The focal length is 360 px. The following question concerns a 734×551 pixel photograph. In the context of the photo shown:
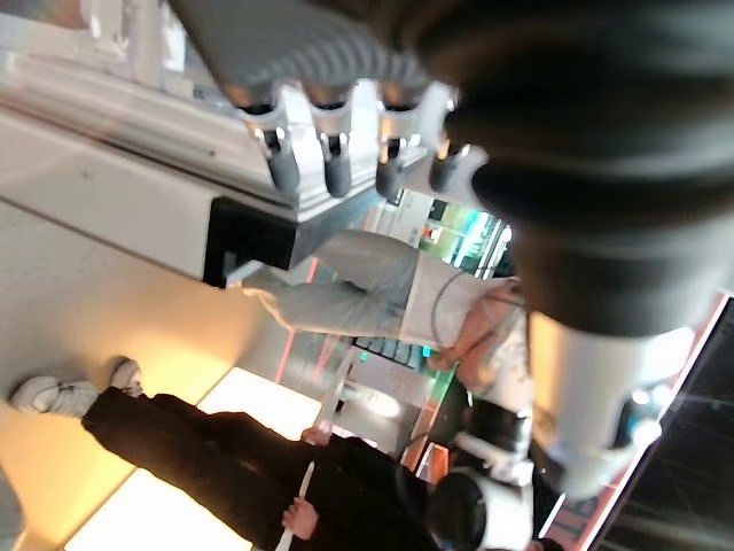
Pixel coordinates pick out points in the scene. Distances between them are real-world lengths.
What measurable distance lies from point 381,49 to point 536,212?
48 millimetres

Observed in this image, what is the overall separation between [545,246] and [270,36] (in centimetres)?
7.2

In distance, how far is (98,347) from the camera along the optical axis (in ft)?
3.83

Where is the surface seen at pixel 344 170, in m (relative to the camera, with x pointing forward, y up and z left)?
(0.198, 0.069, 0.017)

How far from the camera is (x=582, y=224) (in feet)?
0.20

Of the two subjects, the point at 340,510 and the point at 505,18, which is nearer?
the point at 505,18

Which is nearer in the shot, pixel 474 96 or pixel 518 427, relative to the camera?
pixel 474 96

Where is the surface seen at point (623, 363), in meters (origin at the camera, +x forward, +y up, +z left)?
(0.081, -0.015, -0.056)

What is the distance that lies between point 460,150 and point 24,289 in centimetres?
116.2

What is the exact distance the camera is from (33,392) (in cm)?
95.4

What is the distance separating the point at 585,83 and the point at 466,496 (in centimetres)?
36.6

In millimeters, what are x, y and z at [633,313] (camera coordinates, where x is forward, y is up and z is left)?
(70, -4, -50)

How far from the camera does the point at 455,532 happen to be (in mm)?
339

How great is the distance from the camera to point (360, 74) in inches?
3.44

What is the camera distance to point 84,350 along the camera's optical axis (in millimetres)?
1121

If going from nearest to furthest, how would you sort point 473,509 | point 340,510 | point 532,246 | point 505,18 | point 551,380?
point 505,18 → point 532,246 → point 551,380 → point 473,509 → point 340,510

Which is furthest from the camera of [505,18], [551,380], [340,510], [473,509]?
[340,510]

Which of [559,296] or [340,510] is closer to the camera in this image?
[559,296]

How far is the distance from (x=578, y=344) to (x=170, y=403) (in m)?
1.49

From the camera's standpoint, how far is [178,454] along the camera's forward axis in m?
1.06

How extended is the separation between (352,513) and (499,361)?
85.4 cm

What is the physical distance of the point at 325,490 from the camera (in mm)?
1070

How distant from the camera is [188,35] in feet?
0.27
